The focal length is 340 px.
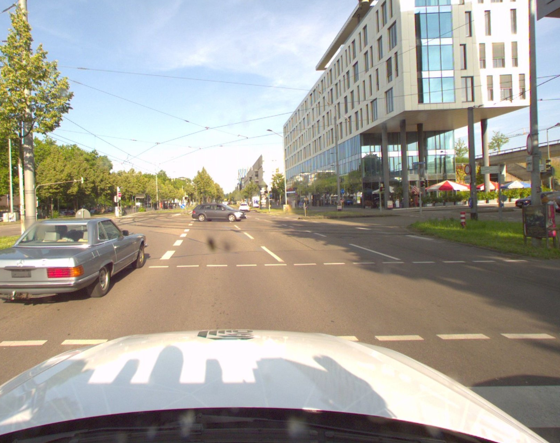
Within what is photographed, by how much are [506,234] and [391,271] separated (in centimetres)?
809

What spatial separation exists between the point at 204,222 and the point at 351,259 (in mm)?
18367

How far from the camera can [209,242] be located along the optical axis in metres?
12.4

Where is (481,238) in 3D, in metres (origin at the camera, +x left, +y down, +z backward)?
(-6.46, 0.53, -12.61)

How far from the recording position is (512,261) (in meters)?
9.03

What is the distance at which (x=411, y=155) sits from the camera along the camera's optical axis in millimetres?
52015

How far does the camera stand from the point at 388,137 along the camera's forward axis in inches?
1753

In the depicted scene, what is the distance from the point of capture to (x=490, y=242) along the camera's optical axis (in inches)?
457

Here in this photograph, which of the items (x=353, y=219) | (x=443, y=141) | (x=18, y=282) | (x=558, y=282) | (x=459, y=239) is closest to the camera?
(x=18, y=282)

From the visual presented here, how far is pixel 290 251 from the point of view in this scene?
1037 centimetres

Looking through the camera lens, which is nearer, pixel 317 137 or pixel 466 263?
pixel 466 263

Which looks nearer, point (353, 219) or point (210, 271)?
point (210, 271)

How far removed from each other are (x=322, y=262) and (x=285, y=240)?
15.5 ft

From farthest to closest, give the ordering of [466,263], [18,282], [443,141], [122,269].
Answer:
1. [443,141]
2. [466,263]
3. [122,269]
4. [18,282]

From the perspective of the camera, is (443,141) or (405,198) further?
(443,141)

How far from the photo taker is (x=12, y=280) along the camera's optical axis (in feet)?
13.5

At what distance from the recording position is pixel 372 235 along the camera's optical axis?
1456 centimetres

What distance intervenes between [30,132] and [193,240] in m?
6.85

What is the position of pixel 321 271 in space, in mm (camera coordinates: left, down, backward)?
(-809, 1044, -7643)

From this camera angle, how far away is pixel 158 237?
14.8 metres

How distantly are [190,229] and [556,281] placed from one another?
15401mm

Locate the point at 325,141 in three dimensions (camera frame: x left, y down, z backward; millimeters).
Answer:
(-8158, -15159, -66866)

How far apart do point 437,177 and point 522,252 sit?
46244mm
